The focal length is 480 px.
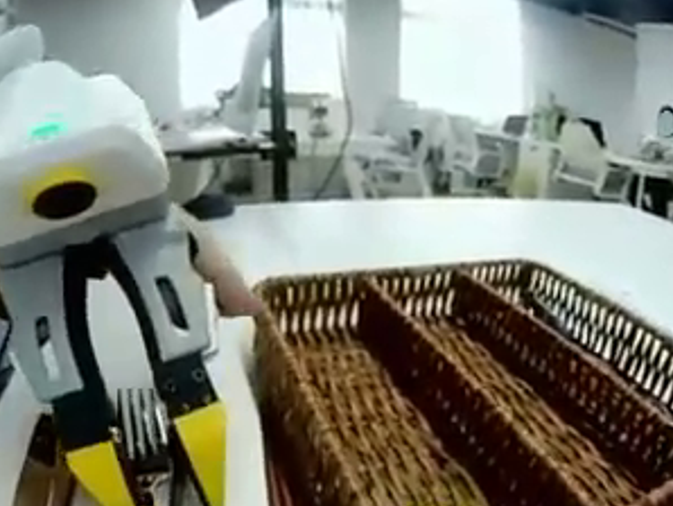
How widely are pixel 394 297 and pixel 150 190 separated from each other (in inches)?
9.46

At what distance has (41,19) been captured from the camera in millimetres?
3165

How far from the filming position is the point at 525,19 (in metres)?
4.28

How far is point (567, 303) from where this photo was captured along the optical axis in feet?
1.17

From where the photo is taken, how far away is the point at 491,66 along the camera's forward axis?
14.117 ft

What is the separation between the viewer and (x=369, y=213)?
76.5 centimetres

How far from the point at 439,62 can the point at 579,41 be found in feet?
6.07

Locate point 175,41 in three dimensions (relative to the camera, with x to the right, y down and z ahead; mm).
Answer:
(-1287, -1834, 3616)

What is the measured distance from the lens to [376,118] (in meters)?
4.12

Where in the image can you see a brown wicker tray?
(552, 455)

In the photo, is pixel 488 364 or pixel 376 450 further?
pixel 488 364

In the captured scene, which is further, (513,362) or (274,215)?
(274,215)

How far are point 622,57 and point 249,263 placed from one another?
19.119 feet

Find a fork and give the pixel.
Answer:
[143, 425]

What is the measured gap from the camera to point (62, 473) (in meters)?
0.20

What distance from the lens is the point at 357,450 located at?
0.23 meters

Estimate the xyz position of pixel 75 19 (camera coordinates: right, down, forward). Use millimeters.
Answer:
(-2093, -2087, 3281)

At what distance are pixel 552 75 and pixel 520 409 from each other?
5134mm
